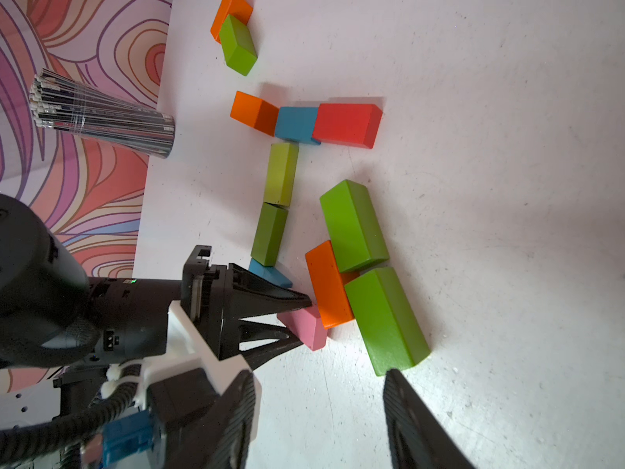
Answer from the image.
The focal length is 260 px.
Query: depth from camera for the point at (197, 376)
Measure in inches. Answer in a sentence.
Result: The picture puts the point at (197, 376) at a depth of 5 in.
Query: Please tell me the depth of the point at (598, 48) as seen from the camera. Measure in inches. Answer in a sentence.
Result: The distance between the lens and the point at (598, 48) is 5 in.
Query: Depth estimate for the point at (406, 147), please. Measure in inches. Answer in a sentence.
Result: From where the picture was taken, the point at (406, 147) is about 8 in away.
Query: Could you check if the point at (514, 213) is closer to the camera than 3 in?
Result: no
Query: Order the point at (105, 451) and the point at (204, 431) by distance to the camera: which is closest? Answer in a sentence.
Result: From the camera's viewpoint, the closer of the point at (105, 451) and the point at (204, 431) is the point at (204, 431).
